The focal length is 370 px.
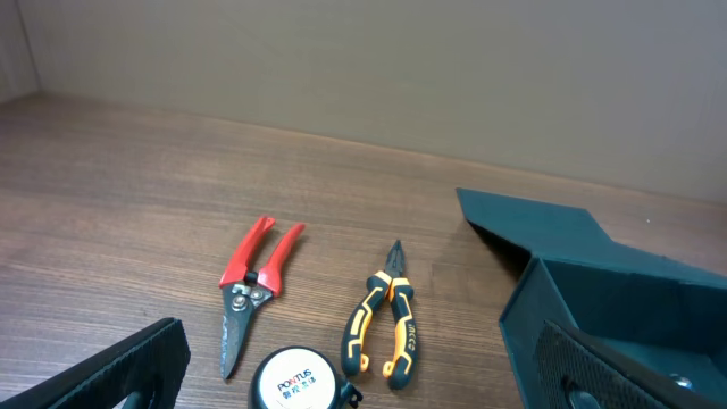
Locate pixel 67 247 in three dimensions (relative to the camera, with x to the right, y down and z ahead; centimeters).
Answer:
(-26.3, 3.7, 32.4)

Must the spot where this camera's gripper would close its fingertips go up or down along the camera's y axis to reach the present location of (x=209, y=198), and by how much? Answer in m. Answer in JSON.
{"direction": "up", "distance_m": 0.042}

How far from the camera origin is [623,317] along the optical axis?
0.317 m

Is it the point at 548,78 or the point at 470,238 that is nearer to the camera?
the point at 470,238

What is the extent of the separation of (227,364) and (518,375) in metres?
0.217

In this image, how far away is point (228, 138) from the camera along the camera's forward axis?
1.821 feet

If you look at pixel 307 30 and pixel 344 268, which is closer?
pixel 344 268

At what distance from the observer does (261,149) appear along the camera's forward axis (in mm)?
541

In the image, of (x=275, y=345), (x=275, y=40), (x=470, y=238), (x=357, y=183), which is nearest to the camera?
(x=275, y=345)

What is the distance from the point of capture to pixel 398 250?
14.76 inches

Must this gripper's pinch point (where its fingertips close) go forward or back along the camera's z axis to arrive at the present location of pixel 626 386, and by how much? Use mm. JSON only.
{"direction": "back", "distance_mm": 31}

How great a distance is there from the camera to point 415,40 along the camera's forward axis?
0.531 m

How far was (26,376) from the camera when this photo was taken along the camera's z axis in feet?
0.752

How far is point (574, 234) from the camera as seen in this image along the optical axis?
47.1cm

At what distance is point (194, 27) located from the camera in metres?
0.538

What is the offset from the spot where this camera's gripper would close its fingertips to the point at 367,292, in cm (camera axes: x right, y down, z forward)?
(0.4, 4.5, 24.1)

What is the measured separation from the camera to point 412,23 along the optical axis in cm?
51.9

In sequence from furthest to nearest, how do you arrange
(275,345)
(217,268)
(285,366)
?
(217,268) > (275,345) > (285,366)

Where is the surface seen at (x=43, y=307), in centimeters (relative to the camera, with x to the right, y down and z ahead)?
(-23.8, 7.5, 27.1)

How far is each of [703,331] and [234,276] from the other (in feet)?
1.344

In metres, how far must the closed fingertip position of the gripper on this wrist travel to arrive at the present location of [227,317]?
0.216

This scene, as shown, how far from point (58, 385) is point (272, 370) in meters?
0.172

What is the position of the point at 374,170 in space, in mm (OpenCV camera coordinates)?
(14, -51, 541)

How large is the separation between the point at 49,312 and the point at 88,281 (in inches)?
1.37

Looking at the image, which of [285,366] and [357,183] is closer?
[285,366]

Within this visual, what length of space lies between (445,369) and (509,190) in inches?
13.74

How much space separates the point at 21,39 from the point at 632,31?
2.929 ft
